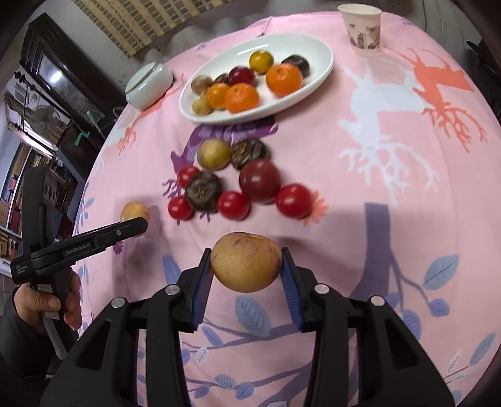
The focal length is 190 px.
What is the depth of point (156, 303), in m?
0.063
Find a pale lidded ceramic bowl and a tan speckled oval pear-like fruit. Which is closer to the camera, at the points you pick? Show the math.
Pale lidded ceramic bowl: pixel (148, 84), depth: about 34.7 cm
Tan speckled oval pear-like fruit: pixel (246, 262), depth: about 9.4 cm
Depths: 9.4 < 34.7
Closer to the camera: tan speckled oval pear-like fruit
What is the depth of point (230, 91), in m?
0.209
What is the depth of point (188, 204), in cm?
20.0
